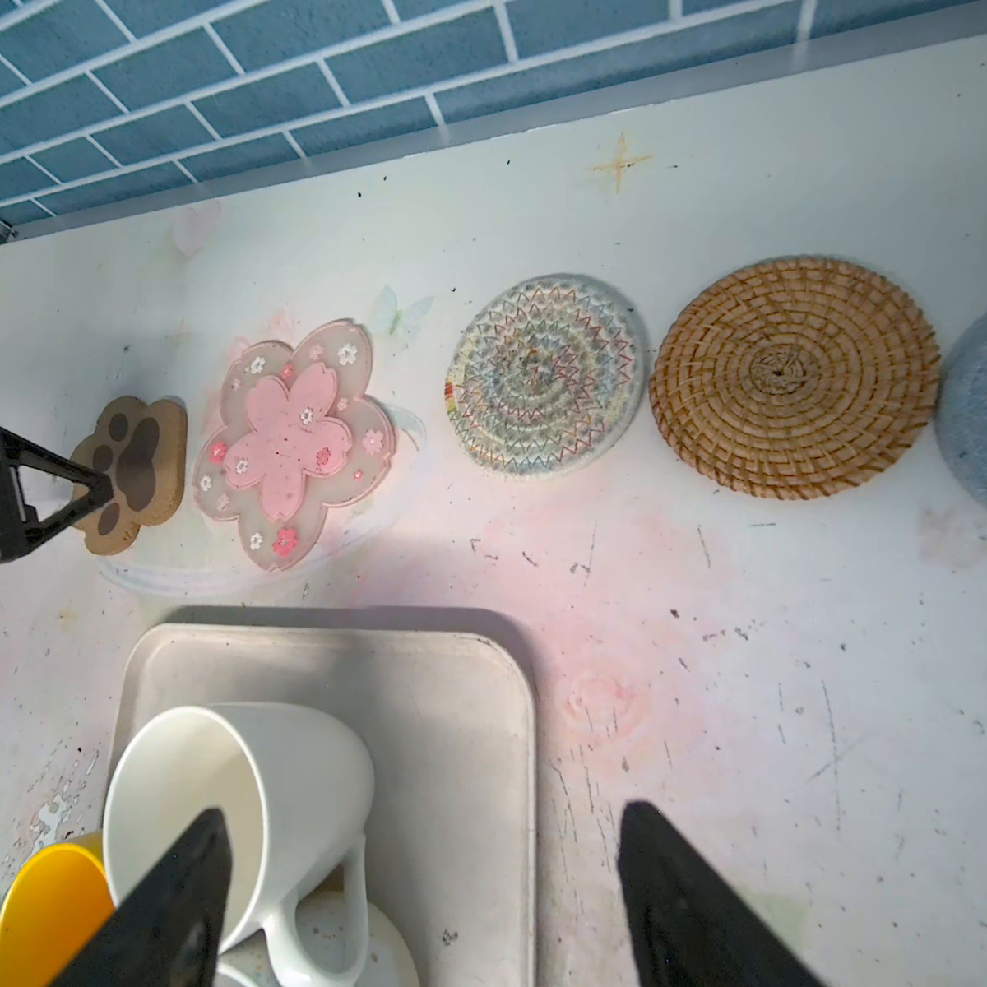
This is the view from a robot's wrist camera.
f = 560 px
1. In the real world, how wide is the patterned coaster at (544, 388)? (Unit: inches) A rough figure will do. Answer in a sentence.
The real width of the patterned coaster at (544, 388) is roughly 4 in.
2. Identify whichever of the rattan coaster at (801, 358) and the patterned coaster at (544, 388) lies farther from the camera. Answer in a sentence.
Between the patterned coaster at (544, 388) and the rattan coaster at (801, 358), the one that lies farther from the camera is the patterned coaster.
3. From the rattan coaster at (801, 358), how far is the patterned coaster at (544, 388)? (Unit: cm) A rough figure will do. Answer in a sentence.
The actual distance between the rattan coaster at (801, 358) and the patterned coaster at (544, 388) is close to 11 cm.
